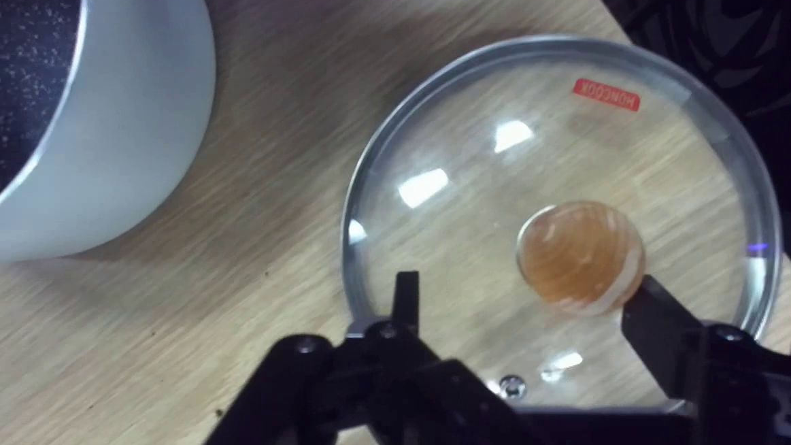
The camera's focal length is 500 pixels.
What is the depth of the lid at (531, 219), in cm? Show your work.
Physical size ≈ 17.6 cm
Opposite edges: (345, 211), (779, 230)
Size in pixels = √((779 - 345)² + (230 - 211)²) = 434 px
Distance = focal length · physical size / size in pixels = 500 · 17.6 / 434 = 20.3 cm
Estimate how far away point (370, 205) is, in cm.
21.1
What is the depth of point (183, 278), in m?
0.217
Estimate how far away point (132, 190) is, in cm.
19.1
